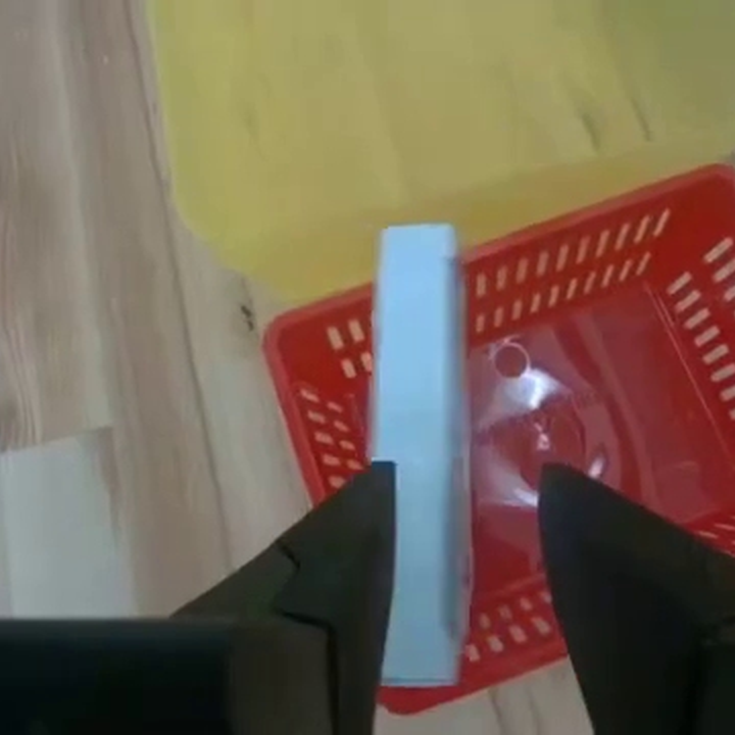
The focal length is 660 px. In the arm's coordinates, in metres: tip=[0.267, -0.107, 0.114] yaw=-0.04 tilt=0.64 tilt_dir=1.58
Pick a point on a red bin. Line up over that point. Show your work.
Red bin: pixel (609, 450)
Spot straight below the gripper: (471, 486)
Offset right in the image ≈ 0.056 m
Offset up in the image ≈ 0.026 m
Image right, in the arm's axes = (cos(yaw), sin(yaw)) = (cos(-0.04), sin(-0.04)) = (0.999, -0.040)
Image up, in the arm's axes = (-sin(yaw), cos(yaw)) = (0.040, 0.999)
Move = offset right × image right + offset up × image up = 0.056 × (0.999, -0.040) + 0.026 × (0.040, 0.999) = (0.057, 0.024) m
Target = tip + move = (0.267, -0.107) + (0.057, 0.024) = (0.324, -0.083) m
Distance to move = √(0.057² + 0.024²) = 0.062 m
Already lined up (within 0.02 m)? 0.062 ≥ 0.02, so no
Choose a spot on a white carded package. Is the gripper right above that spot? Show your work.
White carded package: pixel (419, 442)
Spot straight below the gripper: (471, 486)
Offset right in the image ≈ -0.008 m
Offset up in the image ≈ 0.008 m
Image right, in the arm's axes = (cos(yaw), sin(yaw)) = (cos(-0.04), sin(-0.04)) = (0.999, -0.040)
Image up, in the arm's axes = (-sin(yaw), cos(yaw)) = (0.040, 0.999)
Move = offset right × image right + offset up × image up = -0.008 × (0.999, -0.040) + 0.008 × (0.040, 0.999) = (-0.008, 0.008) m
Target = tip + move = (0.267, -0.107) + (-0.008, 0.008) = (0.259, -0.099) m
Distance to move = √((-0.008)² + 0.008²) = 0.011 m
Lined up (within 0.02 m)? 0.011 < 0.02, so yes
